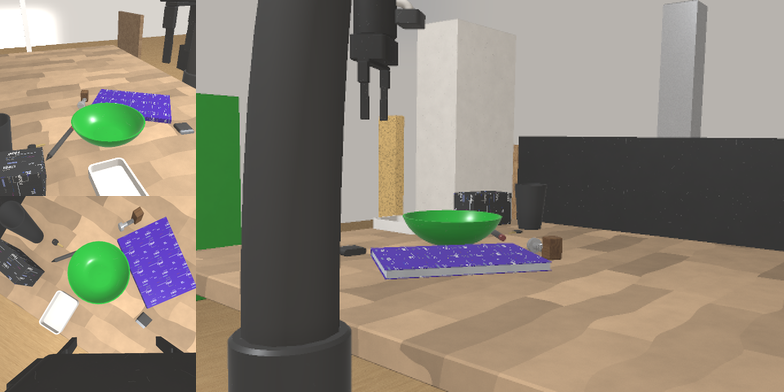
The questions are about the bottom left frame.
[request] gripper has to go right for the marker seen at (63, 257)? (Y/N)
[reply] N
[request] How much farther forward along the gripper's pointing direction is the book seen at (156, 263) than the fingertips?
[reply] about 18.5 centimeters
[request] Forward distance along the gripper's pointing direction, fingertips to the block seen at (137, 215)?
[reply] about 16.5 centimeters
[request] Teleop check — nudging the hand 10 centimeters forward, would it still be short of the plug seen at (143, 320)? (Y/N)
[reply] Y
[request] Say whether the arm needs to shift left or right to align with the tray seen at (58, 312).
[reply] left
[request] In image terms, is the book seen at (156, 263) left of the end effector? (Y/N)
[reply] N
